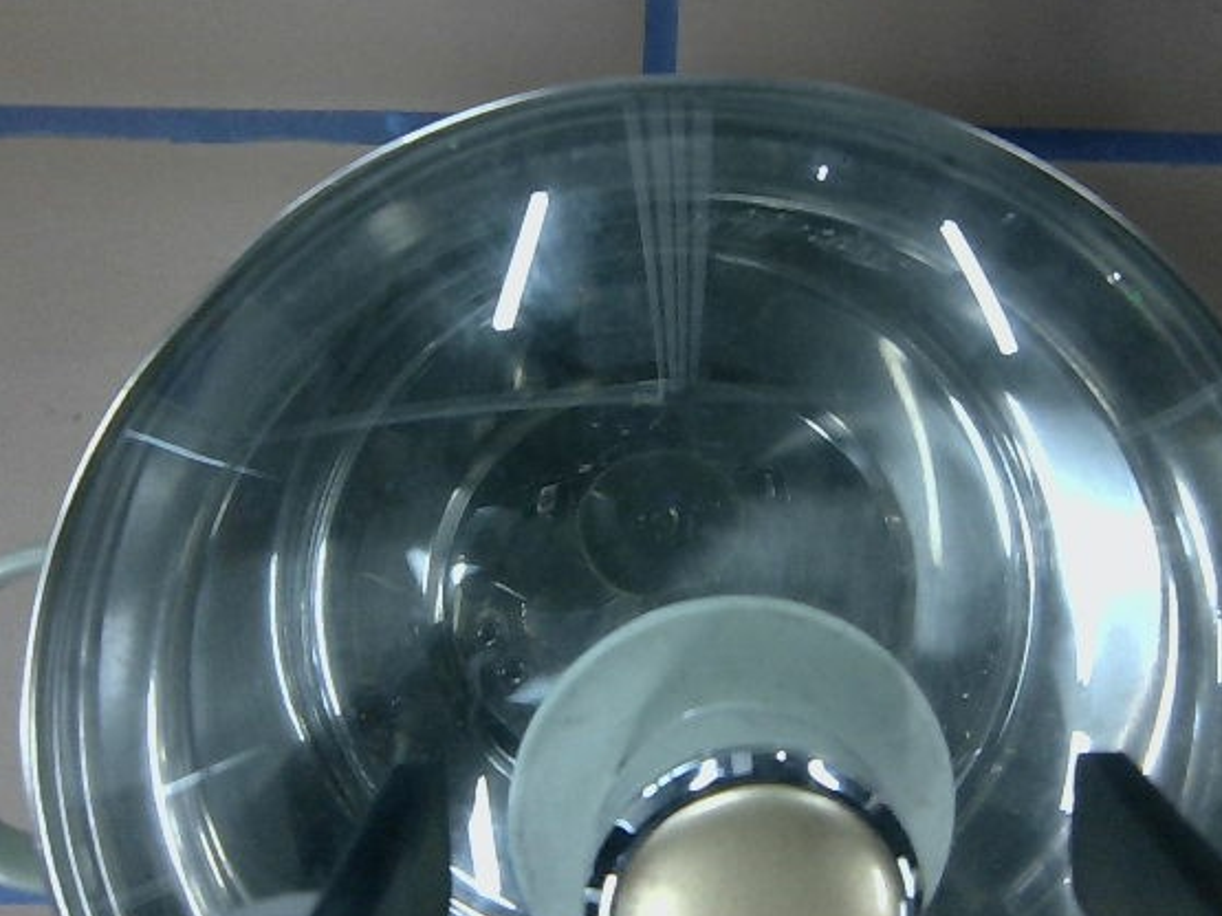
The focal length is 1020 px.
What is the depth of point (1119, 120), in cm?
31.5
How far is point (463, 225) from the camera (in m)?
0.19
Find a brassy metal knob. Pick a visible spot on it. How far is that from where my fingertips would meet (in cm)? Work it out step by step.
Where the fingertips would meet: at (751, 781), depth ≈ 16.0 cm
Brassy metal knob: at (754, 886), depth ≈ 13.2 cm
Forward = object depth - fingertip depth = 13.2 - 16.0 = -2.8 cm
Right of the fingertips ≈ -0.2 cm
Down from the fingertips ≈ 0.3 cm
Total distance = √(forward² + right² + down²) = √((-2.8)² + (-0.2)² + 0.3²) = 2.8 cm
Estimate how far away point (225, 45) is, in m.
0.30
